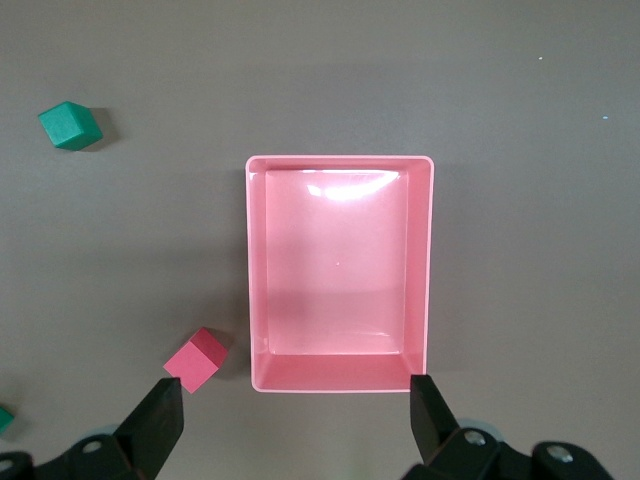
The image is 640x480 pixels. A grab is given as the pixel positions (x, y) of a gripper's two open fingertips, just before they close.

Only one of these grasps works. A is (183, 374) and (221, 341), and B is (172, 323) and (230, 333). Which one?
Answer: A

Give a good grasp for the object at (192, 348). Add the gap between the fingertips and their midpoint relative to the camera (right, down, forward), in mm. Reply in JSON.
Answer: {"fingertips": [[169, 352], [226, 361]], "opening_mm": 90, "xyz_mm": [-192, 178, 595]}

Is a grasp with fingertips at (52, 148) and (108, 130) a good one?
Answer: Yes

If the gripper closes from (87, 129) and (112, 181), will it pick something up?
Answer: No

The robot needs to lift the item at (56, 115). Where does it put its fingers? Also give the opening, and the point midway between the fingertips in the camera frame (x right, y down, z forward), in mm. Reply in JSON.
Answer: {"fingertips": [[58, 100], [90, 154]], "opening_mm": 87, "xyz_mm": [-360, -166, 557]}

